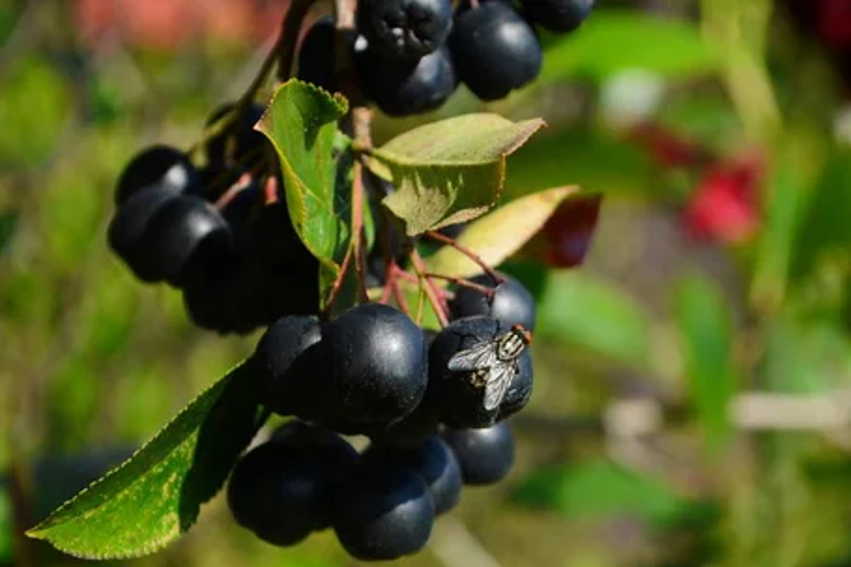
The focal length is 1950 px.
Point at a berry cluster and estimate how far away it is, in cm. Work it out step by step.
Position in the image: (393, 408)
Opposite edges: (236, 517), (532, 322)
Size in the image = sqrt((532 - 236)**2 + (517 - 322)**2) = 354 px
Actual size ~ 2.9 cm
Distance = focal length * actual size / size in the image = 1950 * 2.9 / 354 = 16.0 cm
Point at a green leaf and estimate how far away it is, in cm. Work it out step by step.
Position in the image: (161, 478)
Opposite edges: (68, 552), (257, 397)
Size in the image = sqrt((257 - 68)**2 + (552 - 397)**2) = 244 px
Actual size ~ 2.0 cm
Distance = focal length * actual size / size in the image = 1950 * 2.0 / 244 = 16.0 cm
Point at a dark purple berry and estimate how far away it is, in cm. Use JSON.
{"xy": [384, 511], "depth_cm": 16.2}
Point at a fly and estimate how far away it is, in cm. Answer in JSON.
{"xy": [492, 363], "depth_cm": 15.2}
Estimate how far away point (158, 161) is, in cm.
17.6
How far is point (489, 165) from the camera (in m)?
0.151
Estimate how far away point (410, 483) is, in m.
0.164
